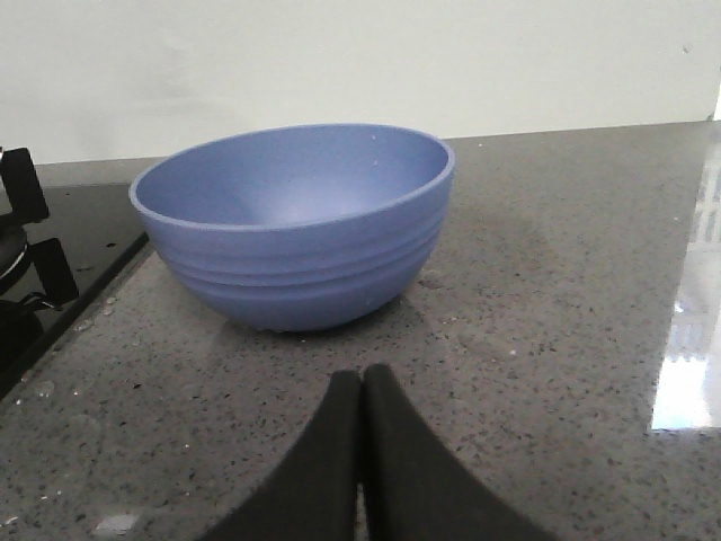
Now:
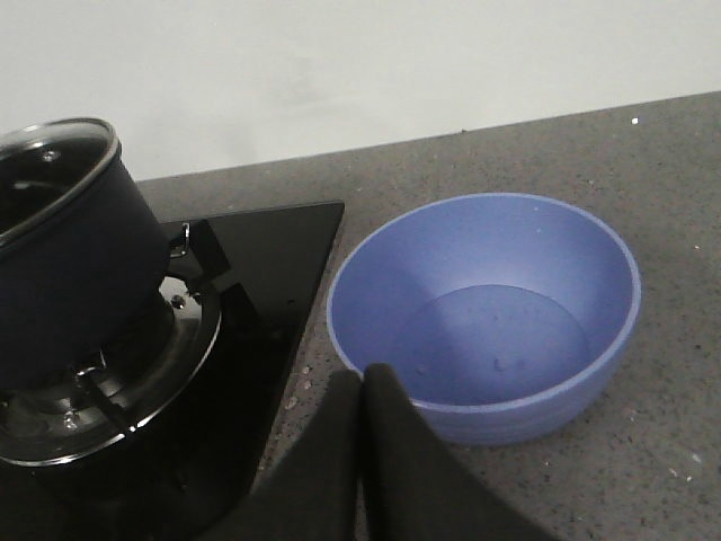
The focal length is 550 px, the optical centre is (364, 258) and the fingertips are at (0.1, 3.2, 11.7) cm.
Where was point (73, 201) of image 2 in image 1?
out of view
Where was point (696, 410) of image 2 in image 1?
[512, 315]
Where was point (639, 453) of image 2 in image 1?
[454, 346]
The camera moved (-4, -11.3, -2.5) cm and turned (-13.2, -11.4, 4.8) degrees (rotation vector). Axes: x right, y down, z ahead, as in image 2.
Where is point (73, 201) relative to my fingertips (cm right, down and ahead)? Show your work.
Match in image 1: out of view, so can't triangulate
Depth by eye ≈ 28.3 cm
Right of the camera ≈ -14.8 cm
Down from the camera ≈ -2.9 cm
Offset = (right, down, depth) - fingertips = (-14.8, -2.9, 28.3) - (0.1, 3.2, 11.7) = (-14.9, -6.1, 16.6) cm
Is that point where the fingertips would close? no
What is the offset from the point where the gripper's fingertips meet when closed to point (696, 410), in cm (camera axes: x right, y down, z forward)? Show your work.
Match in image 1: (512, 315)
Lens distortion: small
With the camera's turn undone = (512, 315) rotated by (13.2, 11.4, -4.8) degrees = (638, 168)
Parallax in y = 168 - 410 = -242 px
Pixels from centre = 168 - 258 = -90 px
Depth = (focal length * move down - pixels from centre * move ahead) / parallax = (550 * (-11.3) - (-90) * (-2.5)) / (-242) = (-6215 - 225) / (-242) = -6440 / (-242) = 26.6 cm
Right of the camera ≈ 15.9 cm
Down from the camera ≈ 7.3 cm
Offset = (right, down, depth) - fingertips = (15.9, 7.3, 26.6) - (0.1, 3.2, 11.7) = (15.8, 4.1, 14.9) cm
Is that point where the fingertips would close? no
